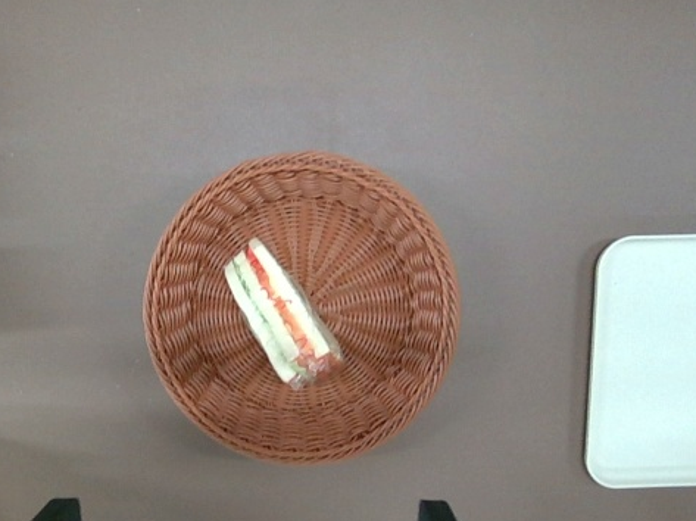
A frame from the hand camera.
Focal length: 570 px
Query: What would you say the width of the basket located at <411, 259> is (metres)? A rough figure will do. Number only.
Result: 0.29
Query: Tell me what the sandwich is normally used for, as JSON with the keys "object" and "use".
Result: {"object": "sandwich", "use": "eating as a snack or light meal"}
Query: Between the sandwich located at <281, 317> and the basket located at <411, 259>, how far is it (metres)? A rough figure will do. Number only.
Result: 0.15
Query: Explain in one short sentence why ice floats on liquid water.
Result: Ice floats because it is less dense than liquid water.
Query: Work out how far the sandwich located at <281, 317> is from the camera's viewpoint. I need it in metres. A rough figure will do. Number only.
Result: 0.49
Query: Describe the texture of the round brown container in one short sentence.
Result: It has a woven wicker texture with strands radiating out from the centre.
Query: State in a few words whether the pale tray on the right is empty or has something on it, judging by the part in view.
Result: Empty in the visible part
